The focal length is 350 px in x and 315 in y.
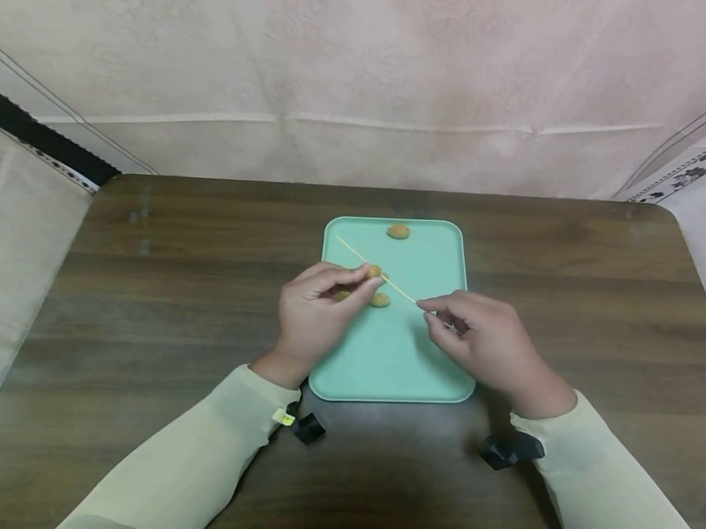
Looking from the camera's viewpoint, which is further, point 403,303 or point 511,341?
point 403,303

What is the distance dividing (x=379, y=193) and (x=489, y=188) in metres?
0.193

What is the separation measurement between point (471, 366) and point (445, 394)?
12.5 centimetres

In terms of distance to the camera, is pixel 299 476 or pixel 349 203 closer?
pixel 299 476

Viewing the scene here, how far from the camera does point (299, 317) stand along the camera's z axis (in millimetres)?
385

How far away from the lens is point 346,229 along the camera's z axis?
0.574 meters

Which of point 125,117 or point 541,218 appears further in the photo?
point 541,218

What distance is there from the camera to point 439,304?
0.376 metres

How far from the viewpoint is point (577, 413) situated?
326 mm

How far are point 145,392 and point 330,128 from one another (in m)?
0.450

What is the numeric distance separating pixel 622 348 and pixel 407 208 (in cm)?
40.2

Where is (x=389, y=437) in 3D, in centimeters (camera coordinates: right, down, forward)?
(4.6, 24.4, 44.1)

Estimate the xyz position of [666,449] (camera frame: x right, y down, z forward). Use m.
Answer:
(0.406, 0.267, 0.418)

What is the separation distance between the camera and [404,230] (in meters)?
0.551

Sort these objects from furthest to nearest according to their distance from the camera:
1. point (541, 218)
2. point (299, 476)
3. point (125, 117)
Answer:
point (541, 218) > point (125, 117) > point (299, 476)

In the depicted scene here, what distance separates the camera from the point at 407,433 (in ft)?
1.444

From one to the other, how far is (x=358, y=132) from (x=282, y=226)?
8.34 inches

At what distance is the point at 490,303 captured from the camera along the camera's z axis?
0.349 m

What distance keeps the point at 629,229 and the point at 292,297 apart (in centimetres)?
58.7

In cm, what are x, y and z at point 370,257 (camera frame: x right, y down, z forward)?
(2.9, -1.3, 55.5)

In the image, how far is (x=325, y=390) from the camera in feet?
1.502

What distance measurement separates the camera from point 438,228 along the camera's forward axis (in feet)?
1.840

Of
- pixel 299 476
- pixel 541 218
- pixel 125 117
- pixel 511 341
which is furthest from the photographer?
pixel 541 218
